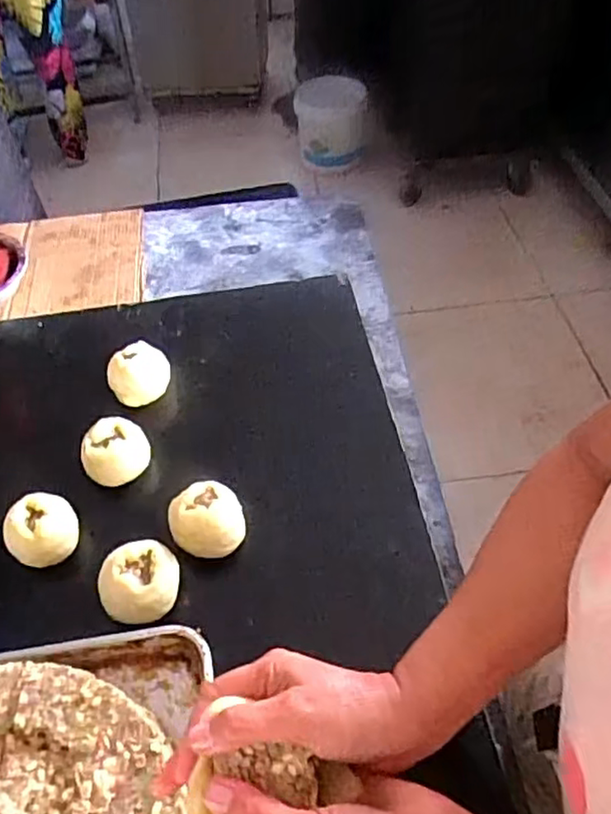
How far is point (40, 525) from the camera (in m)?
0.647
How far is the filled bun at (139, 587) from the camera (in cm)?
63.3
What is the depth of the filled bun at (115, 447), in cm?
74.7
